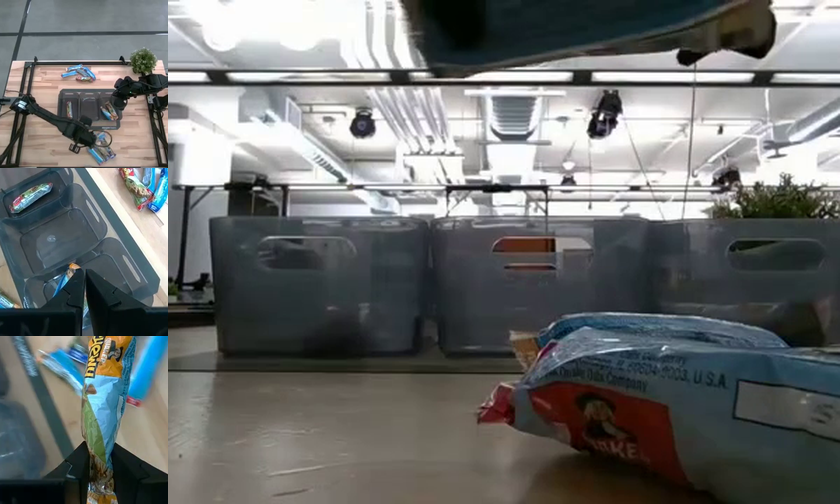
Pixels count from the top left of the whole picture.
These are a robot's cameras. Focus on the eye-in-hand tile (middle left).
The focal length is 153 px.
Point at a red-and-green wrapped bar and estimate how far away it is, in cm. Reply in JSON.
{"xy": [29, 195], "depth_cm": 38.2}
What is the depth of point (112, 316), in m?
0.058
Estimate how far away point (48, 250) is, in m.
0.367
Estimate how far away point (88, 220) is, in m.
0.377
